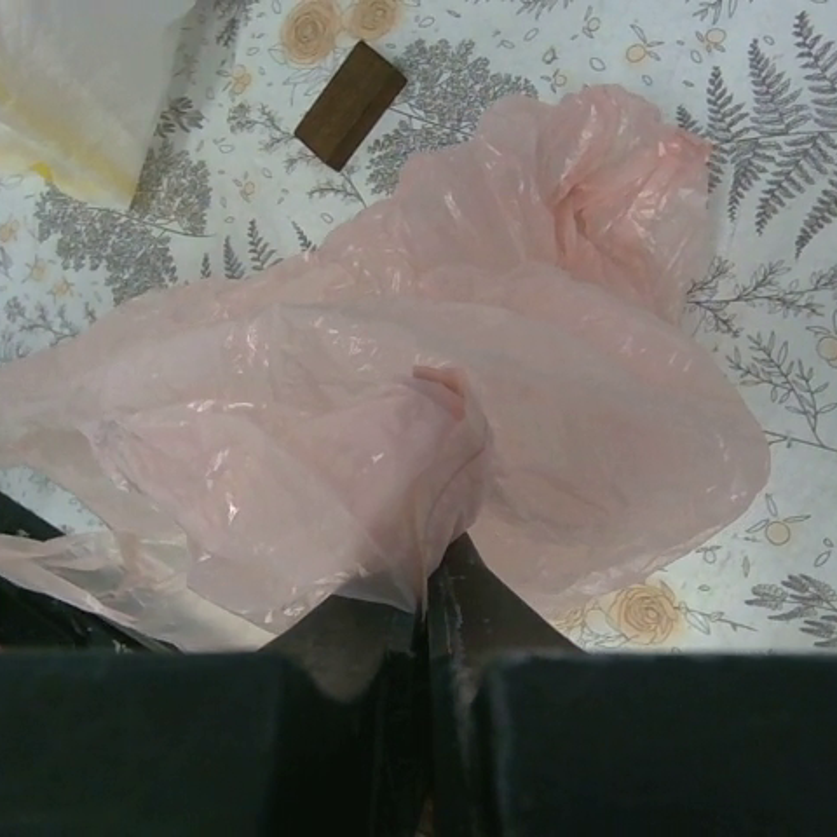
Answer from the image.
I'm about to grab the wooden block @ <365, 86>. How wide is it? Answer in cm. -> 3 centimeters
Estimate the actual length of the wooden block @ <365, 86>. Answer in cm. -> 6 centimeters
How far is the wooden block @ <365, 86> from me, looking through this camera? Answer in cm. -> 38 centimeters
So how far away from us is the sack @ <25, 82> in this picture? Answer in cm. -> 34 centimeters
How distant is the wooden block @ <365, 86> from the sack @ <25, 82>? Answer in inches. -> 6 inches
